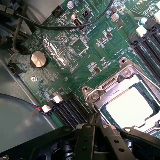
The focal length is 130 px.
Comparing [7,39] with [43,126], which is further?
[43,126]

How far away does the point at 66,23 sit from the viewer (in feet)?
0.508

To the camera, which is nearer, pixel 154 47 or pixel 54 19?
pixel 154 47

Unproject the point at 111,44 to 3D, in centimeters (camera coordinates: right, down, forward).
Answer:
(3.6, -4.0, 14.8)

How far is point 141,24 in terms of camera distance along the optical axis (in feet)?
0.451

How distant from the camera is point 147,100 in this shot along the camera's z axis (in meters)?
0.145

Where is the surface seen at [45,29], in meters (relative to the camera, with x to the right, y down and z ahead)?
(-0.042, -0.061, 0.162)

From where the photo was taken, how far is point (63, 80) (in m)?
0.167

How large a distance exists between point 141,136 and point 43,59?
0.131m

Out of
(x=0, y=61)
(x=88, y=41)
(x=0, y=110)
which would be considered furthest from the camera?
(x=0, y=61)

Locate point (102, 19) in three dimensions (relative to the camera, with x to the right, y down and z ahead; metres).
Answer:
(0.025, -0.068, 0.146)

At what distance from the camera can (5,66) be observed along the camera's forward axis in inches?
6.81

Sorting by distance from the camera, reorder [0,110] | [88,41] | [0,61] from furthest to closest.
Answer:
[0,61]
[88,41]
[0,110]

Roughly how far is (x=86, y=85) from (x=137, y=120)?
0.072 metres

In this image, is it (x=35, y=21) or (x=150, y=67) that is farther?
(x=35, y=21)

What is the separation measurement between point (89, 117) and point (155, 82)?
8.2 centimetres

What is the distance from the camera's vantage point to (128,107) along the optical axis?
0.147 meters

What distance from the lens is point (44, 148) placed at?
82mm

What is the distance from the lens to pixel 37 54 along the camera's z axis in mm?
164

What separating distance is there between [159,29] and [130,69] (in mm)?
49

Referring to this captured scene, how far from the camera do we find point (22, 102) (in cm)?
15.6

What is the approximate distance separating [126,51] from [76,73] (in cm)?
6.3

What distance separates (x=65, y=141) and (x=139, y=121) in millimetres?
96
